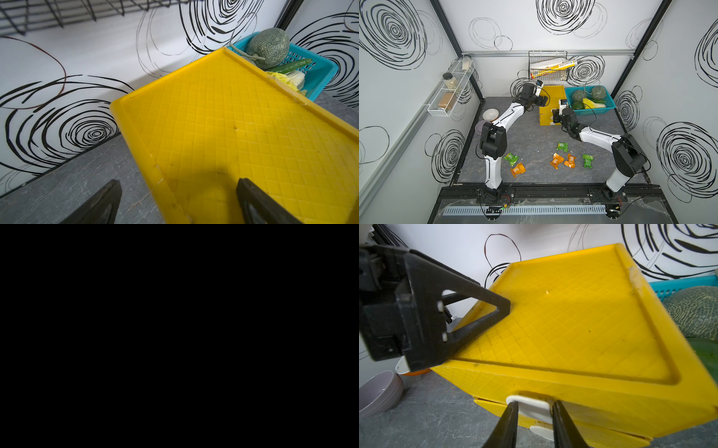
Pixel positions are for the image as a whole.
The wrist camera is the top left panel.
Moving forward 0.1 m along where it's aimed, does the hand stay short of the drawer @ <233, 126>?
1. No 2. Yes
1
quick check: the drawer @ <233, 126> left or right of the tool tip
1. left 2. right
2
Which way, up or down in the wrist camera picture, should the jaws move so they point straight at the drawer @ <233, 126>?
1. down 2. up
2
